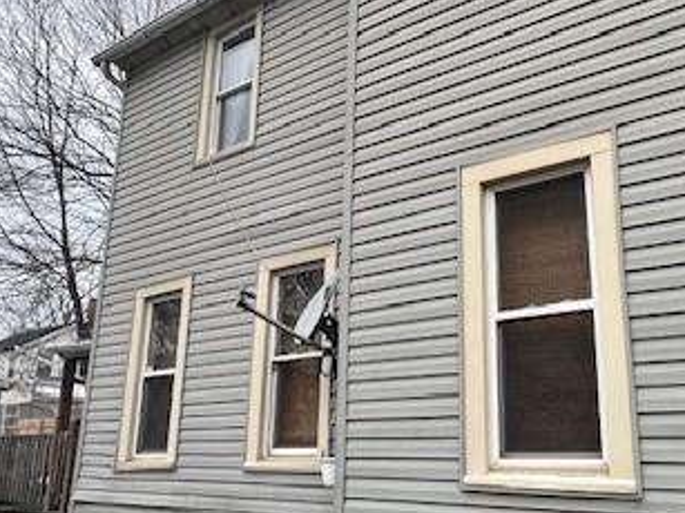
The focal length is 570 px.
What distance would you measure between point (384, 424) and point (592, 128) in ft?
7.76

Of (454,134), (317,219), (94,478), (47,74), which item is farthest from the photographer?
(47,74)

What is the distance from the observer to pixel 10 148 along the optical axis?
14731 mm

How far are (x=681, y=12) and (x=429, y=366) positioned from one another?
262 centimetres

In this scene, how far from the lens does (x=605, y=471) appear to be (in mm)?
2717

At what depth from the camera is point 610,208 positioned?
9.84 ft

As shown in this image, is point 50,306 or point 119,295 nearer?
point 119,295

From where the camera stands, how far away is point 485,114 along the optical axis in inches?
150

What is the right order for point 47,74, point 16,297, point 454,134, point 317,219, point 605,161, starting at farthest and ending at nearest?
point 16,297
point 47,74
point 317,219
point 454,134
point 605,161

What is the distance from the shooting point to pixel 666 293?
8.76ft

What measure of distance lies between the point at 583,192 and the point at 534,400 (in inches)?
51.7

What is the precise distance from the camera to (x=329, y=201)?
570cm

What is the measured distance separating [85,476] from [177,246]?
2945mm

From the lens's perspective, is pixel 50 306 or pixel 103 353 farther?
pixel 50 306

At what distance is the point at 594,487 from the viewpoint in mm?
2676

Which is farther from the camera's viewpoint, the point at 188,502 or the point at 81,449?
the point at 81,449

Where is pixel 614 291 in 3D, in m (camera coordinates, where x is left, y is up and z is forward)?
(-1.51, -0.19, 2.87)

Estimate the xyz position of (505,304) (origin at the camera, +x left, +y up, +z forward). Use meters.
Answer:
(-1.05, -0.31, 3.48)

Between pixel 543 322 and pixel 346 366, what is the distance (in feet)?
5.11

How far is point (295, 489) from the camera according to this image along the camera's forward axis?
5099mm

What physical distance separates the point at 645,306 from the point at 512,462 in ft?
4.03

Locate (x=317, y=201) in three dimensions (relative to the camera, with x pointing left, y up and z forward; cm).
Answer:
(15, 51, 581)

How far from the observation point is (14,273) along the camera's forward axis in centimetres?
1611
